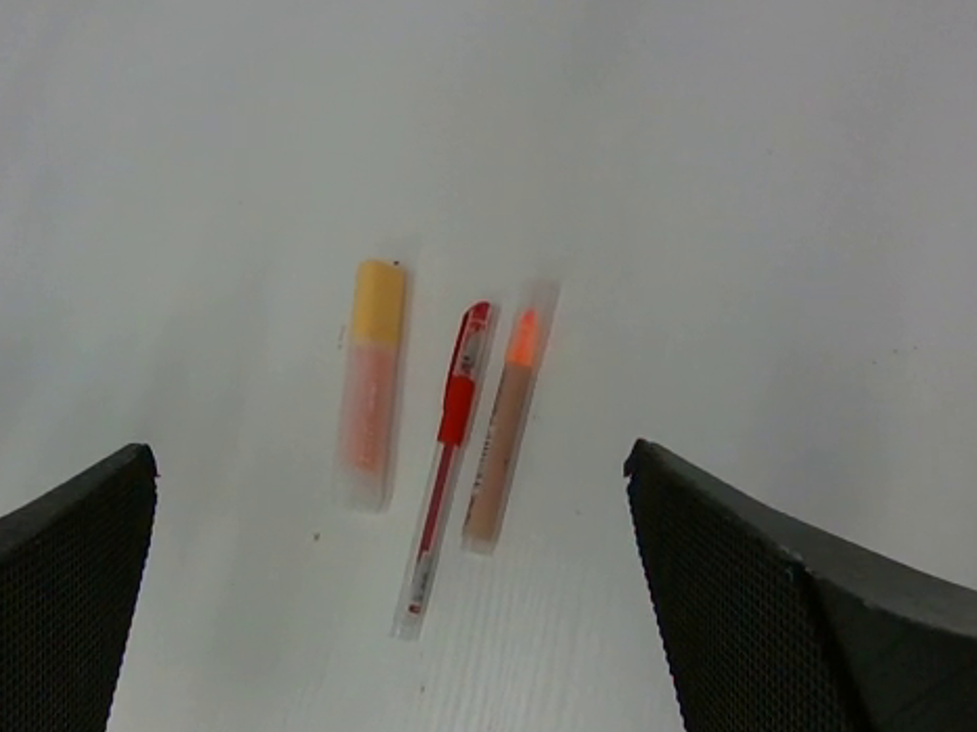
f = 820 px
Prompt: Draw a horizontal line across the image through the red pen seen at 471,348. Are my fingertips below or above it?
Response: Below.

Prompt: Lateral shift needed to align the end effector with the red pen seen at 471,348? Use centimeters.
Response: 3 cm to the right.

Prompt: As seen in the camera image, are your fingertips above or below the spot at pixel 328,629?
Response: Above.

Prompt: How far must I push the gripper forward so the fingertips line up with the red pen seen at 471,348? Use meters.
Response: Around 0.16 m.

